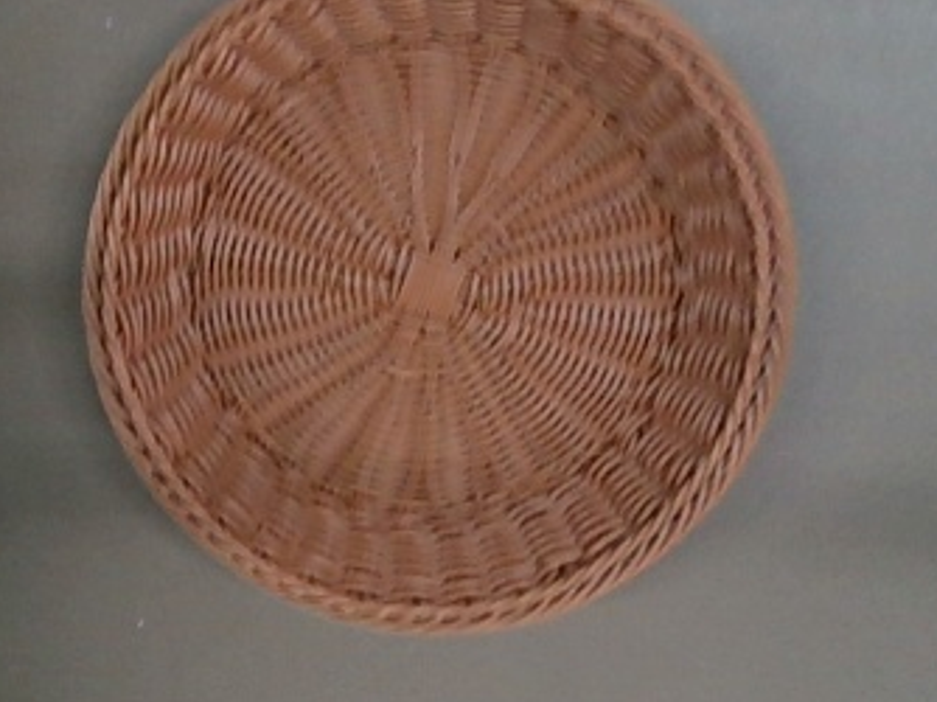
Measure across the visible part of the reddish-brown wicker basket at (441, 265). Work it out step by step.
True size ≈ 29.3 cm
Edges: (85, 282), (792, 282)
Apparent size = 792 - 85 = 707 px
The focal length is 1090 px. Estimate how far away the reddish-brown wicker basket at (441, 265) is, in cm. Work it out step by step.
Distance = focal length · true size / apparent size = 1090 · 29.3 / 707 = 45.2 cm
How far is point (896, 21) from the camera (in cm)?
47.3
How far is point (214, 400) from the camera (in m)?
0.503
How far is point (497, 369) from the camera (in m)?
0.497
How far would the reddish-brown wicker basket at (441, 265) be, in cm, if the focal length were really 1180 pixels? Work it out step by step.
Distance = focal length · true size / apparent size = 1180 · 29.3 / 707 = 48.9 cm
